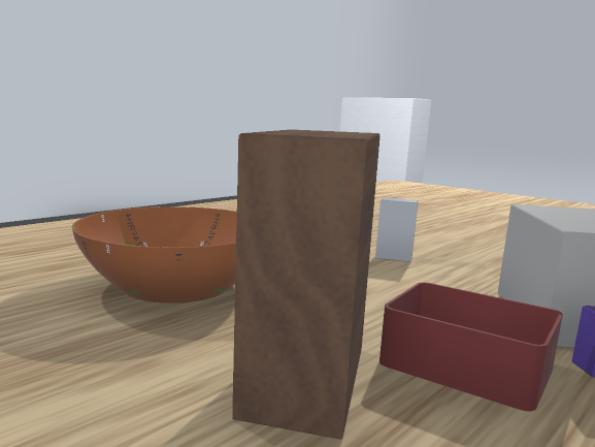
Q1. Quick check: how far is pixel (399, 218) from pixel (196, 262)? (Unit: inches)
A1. 9.6 inches

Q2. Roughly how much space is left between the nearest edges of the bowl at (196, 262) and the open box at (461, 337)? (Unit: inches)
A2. 4.4 inches

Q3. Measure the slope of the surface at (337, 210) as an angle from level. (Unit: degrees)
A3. 90°

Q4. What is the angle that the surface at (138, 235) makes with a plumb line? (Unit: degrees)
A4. 33°

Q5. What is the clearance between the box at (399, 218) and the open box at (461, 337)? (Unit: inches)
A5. 7.1 inches

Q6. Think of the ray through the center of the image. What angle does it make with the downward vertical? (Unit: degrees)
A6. 79°

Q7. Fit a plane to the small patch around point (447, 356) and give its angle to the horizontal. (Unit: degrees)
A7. 90°

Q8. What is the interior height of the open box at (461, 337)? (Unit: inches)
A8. 1.3 inches

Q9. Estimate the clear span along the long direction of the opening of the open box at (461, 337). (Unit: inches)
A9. 3.1 inches

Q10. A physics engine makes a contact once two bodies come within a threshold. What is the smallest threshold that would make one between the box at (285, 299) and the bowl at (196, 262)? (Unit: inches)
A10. 2.1 inches

